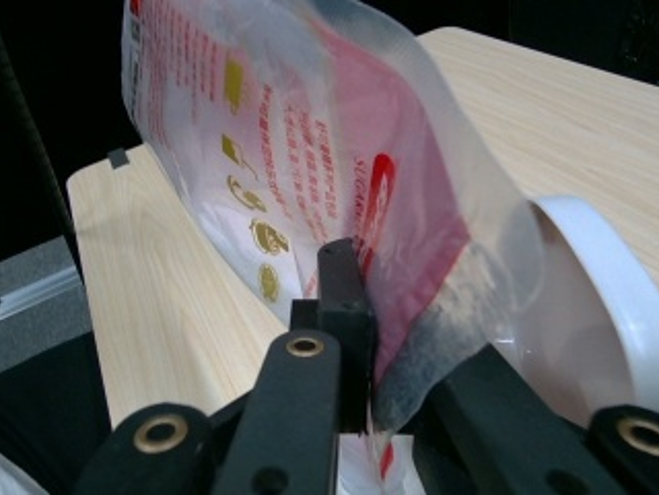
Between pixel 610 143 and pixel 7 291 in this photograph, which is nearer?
pixel 610 143

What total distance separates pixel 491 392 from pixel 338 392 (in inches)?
0.82

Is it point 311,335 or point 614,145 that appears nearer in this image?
point 311,335

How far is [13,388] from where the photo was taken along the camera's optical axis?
401 millimetres

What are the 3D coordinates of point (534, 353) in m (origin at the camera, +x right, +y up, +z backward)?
(0.064, -0.033, -0.140)

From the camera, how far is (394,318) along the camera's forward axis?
7.9 centimetres

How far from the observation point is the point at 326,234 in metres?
0.128

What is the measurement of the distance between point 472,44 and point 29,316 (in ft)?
4.238

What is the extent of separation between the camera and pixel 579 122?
1.480ft

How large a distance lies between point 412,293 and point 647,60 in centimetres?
190.7

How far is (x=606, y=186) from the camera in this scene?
37.8 centimetres

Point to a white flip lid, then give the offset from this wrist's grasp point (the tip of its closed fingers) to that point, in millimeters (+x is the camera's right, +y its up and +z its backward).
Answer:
(625, 300), offset (53, -4, 22)

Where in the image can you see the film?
(295, 133)

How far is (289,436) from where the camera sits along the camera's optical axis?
5.3 centimetres

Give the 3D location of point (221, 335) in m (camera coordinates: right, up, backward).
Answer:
(-0.080, -0.064, -0.327)

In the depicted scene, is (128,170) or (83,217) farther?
(128,170)

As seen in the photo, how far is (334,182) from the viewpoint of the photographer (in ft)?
0.340

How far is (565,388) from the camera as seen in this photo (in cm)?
12.2

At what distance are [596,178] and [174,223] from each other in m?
0.385
